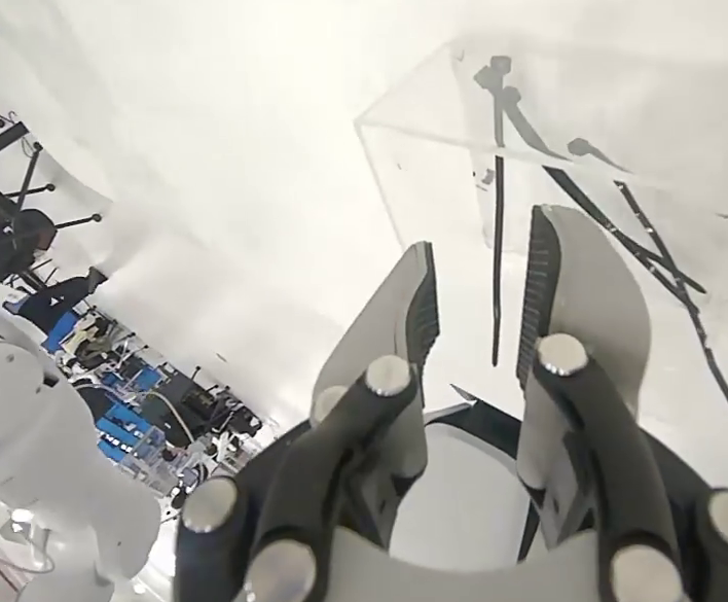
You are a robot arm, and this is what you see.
does the camera sit more than 10 m from the surface at column 147, row 428
Answer:
No
Could you work out the distance between the surface at column 493, row 30 and the surface at column 62, row 507, in m? Digits only.
Answer:
0.572
Say which is nearer to the lens: the surface at column 9, row 383 or the surface at column 493, row 30.
Answer:
surface at column 493, row 30
Roughly how much farther back than the surface at column 510, row 274 is the surface at column 62, row 507, in m? Digits only.
Answer:
0.328
I'm checking: the surface at column 461, row 565 further than 0.26 m from the camera?
Answer:
Yes
7 m: is the surface at column 216, row 418 farther than that from the camera?
Answer:
No
Next, the distance between the surface at column 216, row 418 and the surface at column 461, row 565. In m, please. Digits only.
Answer:
4.668
